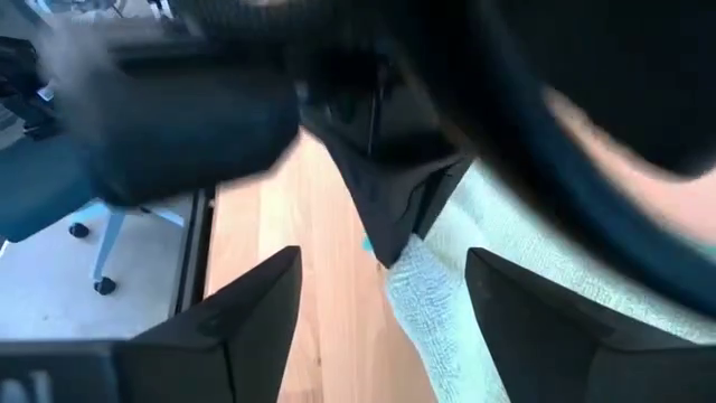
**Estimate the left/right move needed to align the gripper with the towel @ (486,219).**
3.3 inches right

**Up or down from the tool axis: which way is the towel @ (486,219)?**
down

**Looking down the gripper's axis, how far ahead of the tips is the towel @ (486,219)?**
approx. 5.8 inches

